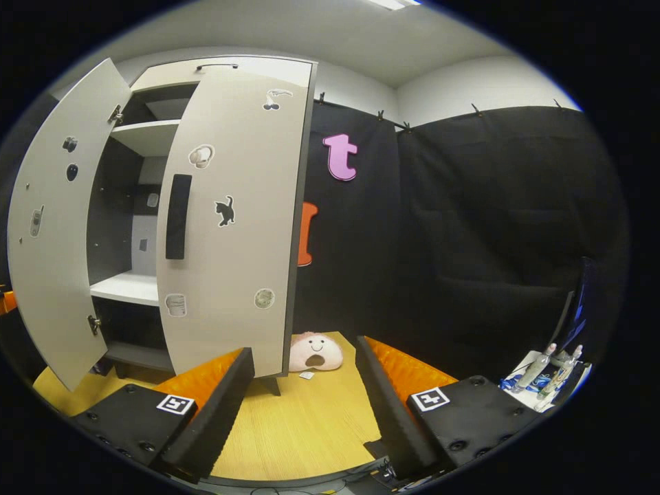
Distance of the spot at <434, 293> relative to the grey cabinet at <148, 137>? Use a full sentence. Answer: The distance separating the grey cabinet at <148, 137> and the spot at <434, 293> is roughly 135.9 cm.
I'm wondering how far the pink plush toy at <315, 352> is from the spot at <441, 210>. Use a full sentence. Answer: The vector from the spot at <441, 210> to the pink plush toy at <315, 352> has a length of 95.2 cm.
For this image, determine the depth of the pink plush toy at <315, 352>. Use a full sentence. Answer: The pink plush toy at <315, 352> appears at a camera distance of 63.1 cm.
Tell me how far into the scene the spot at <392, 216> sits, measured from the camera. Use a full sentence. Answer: From the lens, the spot at <392, 216> is about 111.7 cm away.
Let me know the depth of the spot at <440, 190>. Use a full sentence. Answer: Along the camera's viewing axis, the spot at <440, 190> is 102.4 cm out.
